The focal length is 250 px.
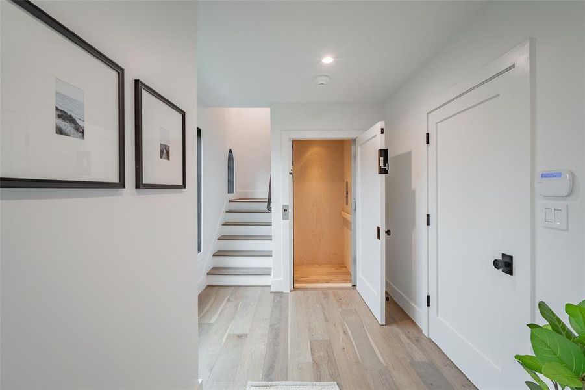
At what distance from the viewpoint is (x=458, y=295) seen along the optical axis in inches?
72.5

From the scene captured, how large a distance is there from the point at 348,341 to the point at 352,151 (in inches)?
88.4

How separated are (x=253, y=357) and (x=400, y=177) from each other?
220cm

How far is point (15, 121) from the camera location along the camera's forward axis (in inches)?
19.6

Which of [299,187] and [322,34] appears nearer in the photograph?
[322,34]

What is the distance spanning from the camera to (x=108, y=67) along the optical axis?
0.77 meters

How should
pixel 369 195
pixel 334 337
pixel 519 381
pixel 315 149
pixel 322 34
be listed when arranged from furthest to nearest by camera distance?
pixel 315 149 > pixel 369 195 > pixel 334 337 > pixel 322 34 > pixel 519 381

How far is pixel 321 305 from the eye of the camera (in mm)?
2832

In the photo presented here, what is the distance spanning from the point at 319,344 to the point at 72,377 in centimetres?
183

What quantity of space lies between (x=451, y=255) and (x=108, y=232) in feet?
6.91

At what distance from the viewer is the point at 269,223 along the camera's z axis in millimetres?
4141

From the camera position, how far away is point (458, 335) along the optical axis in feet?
6.02

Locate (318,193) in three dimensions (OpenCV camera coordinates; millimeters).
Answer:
(462, -29, 4535)

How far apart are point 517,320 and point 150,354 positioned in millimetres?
1785

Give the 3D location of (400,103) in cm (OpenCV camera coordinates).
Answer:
(117, -100, 277)

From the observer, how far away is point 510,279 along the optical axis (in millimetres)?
1401

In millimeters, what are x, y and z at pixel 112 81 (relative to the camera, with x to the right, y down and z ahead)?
(-554, -349, 784)

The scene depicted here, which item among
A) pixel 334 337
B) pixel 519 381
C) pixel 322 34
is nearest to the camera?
pixel 519 381

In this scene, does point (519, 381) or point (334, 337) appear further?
point (334, 337)

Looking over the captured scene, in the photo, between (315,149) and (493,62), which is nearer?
(493,62)

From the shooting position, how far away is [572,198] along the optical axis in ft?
3.55

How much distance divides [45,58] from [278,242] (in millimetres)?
2855

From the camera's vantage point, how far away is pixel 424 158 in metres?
2.21
